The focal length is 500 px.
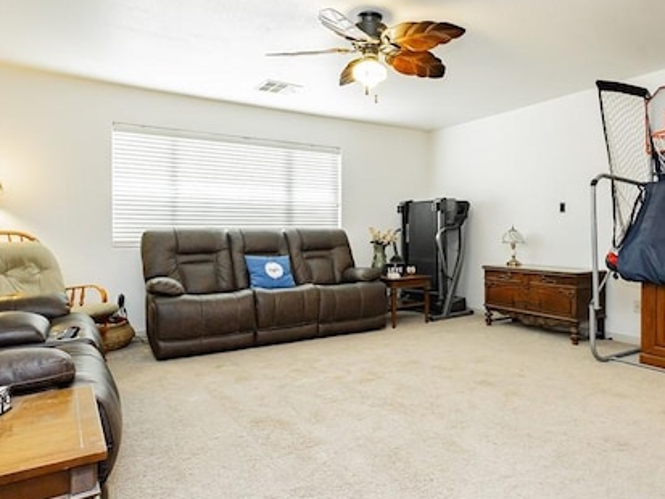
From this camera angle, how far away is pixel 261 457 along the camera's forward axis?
243cm

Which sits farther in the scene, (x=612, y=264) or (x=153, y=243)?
(x=153, y=243)

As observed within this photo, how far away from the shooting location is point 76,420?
1.51 m

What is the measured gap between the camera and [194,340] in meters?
4.44

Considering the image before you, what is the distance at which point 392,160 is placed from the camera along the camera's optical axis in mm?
6681

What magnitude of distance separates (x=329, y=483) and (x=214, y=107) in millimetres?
4424

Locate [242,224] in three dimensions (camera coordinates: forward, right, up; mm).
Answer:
(5831, -995, 289)

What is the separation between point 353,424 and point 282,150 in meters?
3.92

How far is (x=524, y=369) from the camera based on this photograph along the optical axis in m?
3.67

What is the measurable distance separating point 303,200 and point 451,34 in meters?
3.53

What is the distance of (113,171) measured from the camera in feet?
16.9

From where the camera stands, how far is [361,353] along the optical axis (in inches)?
171

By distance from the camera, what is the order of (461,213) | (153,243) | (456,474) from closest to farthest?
(456,474), (153,243), (461,213)

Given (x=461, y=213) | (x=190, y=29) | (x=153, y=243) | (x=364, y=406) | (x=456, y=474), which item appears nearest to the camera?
(x=456, y=474)

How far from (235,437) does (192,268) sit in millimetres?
2647

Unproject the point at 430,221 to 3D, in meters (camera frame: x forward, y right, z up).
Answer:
(6.17, 1.24, 0.35)

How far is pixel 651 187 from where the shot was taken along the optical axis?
12.3 ft

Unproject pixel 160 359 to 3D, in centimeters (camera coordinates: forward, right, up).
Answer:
(436, -139, -90)

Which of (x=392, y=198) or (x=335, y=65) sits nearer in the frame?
(x=335, y=65)

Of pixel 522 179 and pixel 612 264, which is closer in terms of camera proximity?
pixel 612 264

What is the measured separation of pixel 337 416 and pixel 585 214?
3.42m

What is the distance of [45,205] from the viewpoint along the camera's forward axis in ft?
15.9

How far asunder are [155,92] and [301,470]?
4249 millimetres
